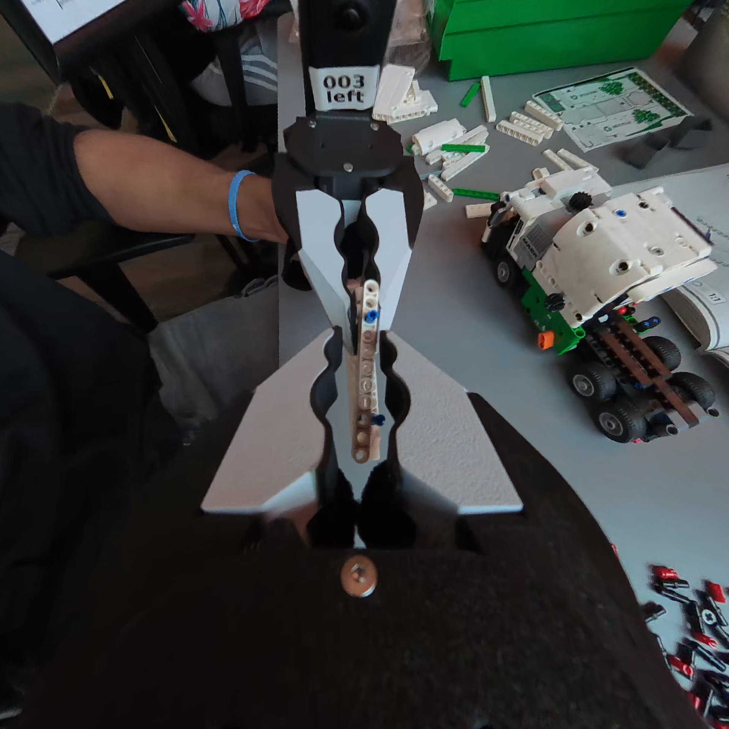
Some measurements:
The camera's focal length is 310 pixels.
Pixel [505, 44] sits 37.5 cm from the camera.
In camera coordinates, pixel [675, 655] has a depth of 18.4 cm.
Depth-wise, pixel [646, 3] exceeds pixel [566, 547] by 29.1 cm.
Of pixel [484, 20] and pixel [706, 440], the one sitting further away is pixel [484, 20].
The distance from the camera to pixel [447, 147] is 34.8 cm.
